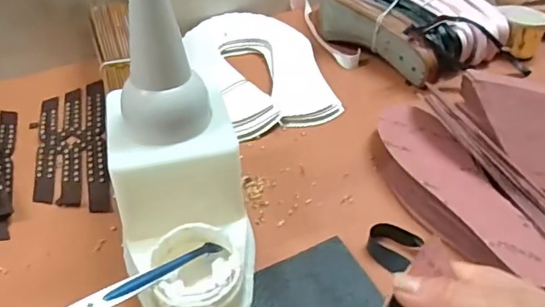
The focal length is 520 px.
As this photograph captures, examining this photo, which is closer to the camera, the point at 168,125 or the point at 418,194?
the point at 168,125

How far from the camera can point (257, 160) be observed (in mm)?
546

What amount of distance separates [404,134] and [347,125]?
0.08 metres

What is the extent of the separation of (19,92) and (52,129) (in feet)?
0.30

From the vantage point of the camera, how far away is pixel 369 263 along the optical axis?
443 mm

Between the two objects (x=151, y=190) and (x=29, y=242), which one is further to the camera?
(x=29, y=242)

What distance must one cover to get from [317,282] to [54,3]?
1.493 ft

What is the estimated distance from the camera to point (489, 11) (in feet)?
2.21

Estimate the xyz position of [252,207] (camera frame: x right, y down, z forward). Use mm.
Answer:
(-19, 52, 496)

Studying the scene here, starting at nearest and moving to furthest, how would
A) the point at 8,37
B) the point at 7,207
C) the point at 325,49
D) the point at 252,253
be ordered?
the point at 252,253
the point at 7,207
the point at 8,37
the point at 325,49

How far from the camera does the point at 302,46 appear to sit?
0.69 metres

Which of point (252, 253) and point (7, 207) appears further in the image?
point (7, 207)

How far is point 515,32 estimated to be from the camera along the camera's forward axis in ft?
2.22

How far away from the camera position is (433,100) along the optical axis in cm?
52.1

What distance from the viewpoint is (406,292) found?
26.2cm

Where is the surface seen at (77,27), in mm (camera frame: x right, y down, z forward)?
(-246, -159, 649)

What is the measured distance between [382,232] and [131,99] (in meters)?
0.24

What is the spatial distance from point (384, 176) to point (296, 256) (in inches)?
5.41

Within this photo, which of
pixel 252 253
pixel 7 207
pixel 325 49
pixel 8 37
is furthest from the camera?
pixel 325 49

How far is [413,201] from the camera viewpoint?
49.0cm

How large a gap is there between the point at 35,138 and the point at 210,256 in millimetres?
267

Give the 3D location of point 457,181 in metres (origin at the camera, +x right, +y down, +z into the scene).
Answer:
(0.169, 0.025, 0.475)

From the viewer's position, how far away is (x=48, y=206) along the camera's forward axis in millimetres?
497
